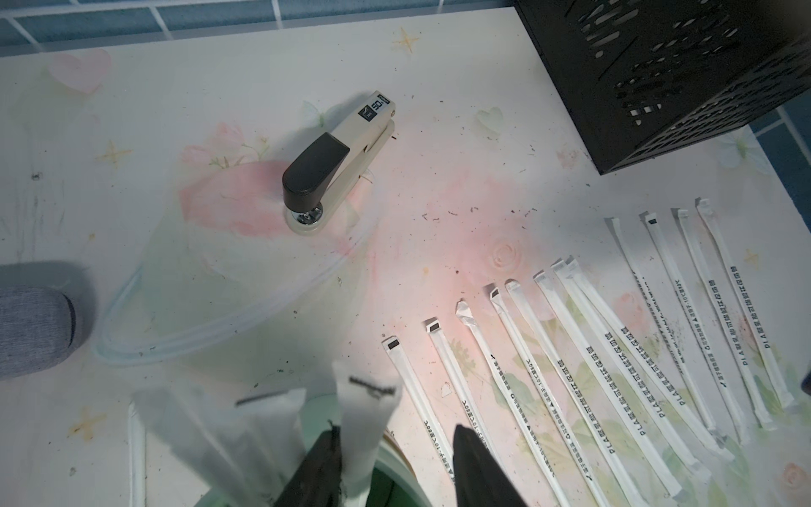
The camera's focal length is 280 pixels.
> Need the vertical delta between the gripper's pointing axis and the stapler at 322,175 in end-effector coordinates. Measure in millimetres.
50 up
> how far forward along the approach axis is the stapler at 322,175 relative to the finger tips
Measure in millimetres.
171
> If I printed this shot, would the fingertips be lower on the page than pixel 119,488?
no
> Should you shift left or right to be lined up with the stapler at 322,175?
left
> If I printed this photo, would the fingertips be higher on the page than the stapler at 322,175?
no
